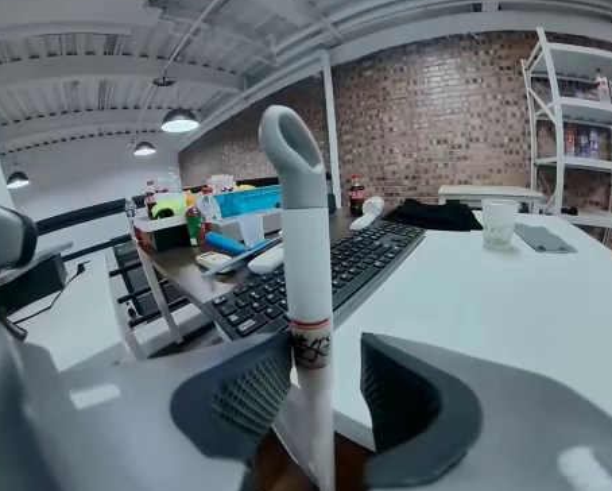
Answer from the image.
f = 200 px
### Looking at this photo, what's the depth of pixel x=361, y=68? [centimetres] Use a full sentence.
The distance from the camera to pixel x=361, y=68 is 179.4 centimetres.

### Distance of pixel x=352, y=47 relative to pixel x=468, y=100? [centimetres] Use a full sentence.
Pixel x=468, y=100 and pixel x=352, y=47 sit about 146.2 centimetres from each other.

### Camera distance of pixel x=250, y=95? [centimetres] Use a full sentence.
From where the picture was taken, pixel x=250, y=95 is about 286.8 centimetres away.

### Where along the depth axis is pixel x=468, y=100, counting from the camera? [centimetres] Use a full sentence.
The estimated depth of pixel x=468, y=100 from the camera is 130.5 centimetres.

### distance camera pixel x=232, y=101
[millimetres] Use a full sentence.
The depth of pixel x=232, y=101 is 2975 millimetres.

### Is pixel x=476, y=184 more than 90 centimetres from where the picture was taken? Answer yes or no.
yes

